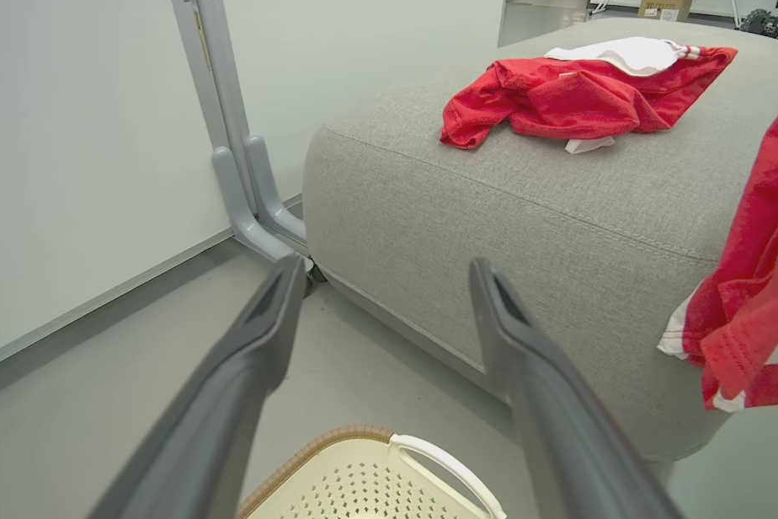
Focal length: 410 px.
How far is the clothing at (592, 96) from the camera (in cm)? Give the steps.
Real size: about 26.8 cm
Edges: (445, 107), (707, 88)
Size in the image = sqrt((707 - 445)^2 + (107 - 88)^2) = 263 px
Distance from the camera = focal length * real size / size in the image = 410 * 26.8 / 263 = 41.8 cm
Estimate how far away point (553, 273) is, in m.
0.383
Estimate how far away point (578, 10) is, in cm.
341.8
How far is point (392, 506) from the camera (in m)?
0.456
